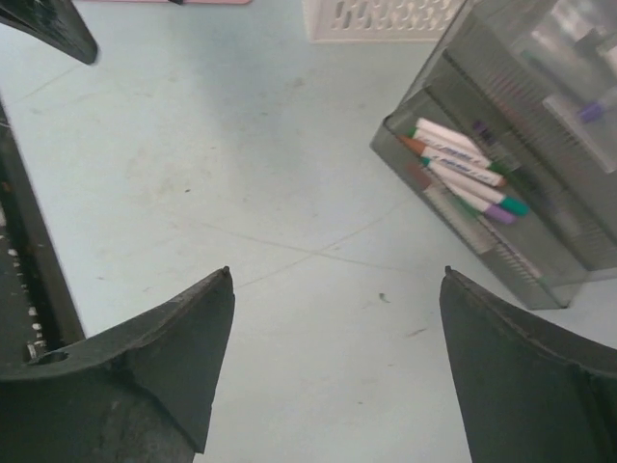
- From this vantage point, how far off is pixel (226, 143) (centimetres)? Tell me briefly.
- In this image, the depth of pixel (226, 143) is roughly 41.6 centimetres.
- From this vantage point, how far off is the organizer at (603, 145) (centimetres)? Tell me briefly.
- In this image, the depth of the organizer at (603, 145) is roughly 28.0 centimetres.
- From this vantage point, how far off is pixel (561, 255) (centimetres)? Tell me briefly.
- In this image, the depth of pixel (561, 255) is roughly 38.5 centimetres.
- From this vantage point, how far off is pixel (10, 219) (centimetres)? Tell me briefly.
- In this image, the depth of pixel (10, 219) is roughly 37.7 centimetres.
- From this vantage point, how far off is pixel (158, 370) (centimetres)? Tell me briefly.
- In this image, the depth of pixel (158, 370) is roughly 8.9 centimetres.
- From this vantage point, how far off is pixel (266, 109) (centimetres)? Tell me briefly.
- In this image, the depth of pixel (266, 109) is roughly 42.9 centimetres.
